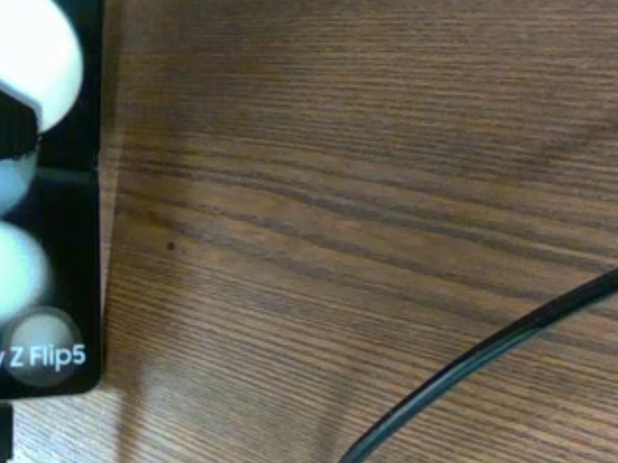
point x=55, y=126 distance to camera ... 21.4 cm.
point x=192, y=80 depth value ... 22.9 cm.
point x=531, y=31 z-depth ... 18.6 cm.
point x=216, y=407 depth value ... 19.9 cm.
point x=580, y=460 camera depth ... 15.9 cm.
point x=6, y=363 camera depth ... 20.0 cm.
